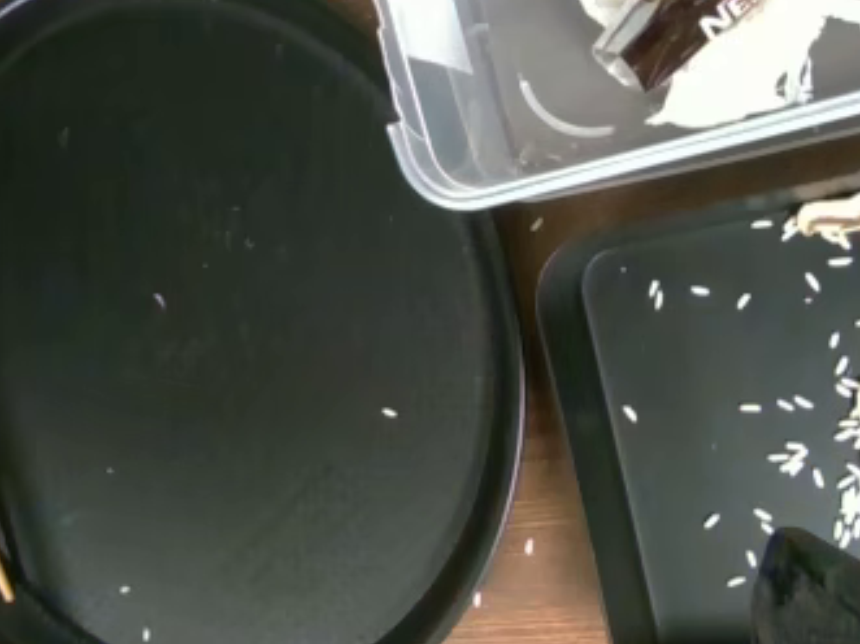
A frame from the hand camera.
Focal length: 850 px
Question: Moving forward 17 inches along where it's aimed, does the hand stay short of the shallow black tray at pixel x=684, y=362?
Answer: No.

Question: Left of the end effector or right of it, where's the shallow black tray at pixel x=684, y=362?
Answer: Right.

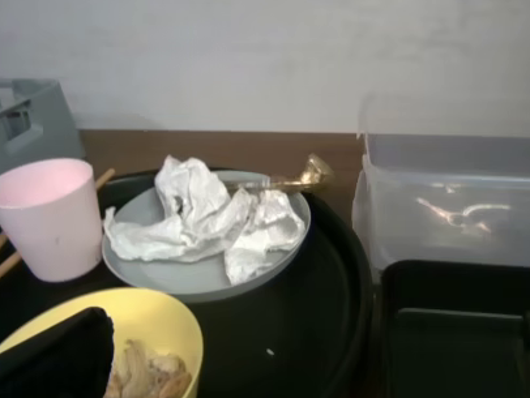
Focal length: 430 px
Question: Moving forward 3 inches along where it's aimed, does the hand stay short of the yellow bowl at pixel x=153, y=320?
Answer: Yes.

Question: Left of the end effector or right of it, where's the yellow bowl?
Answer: Left.

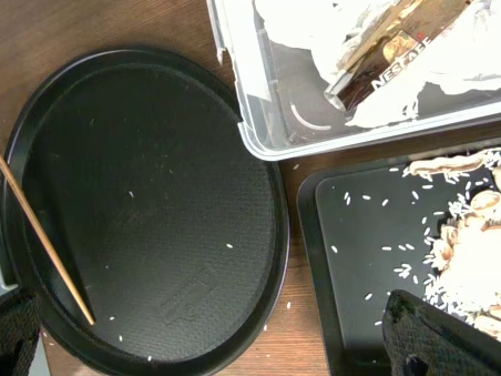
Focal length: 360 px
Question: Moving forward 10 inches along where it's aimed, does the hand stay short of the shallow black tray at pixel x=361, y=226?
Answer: No.

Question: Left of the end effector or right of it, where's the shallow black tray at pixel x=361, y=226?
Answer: Right.

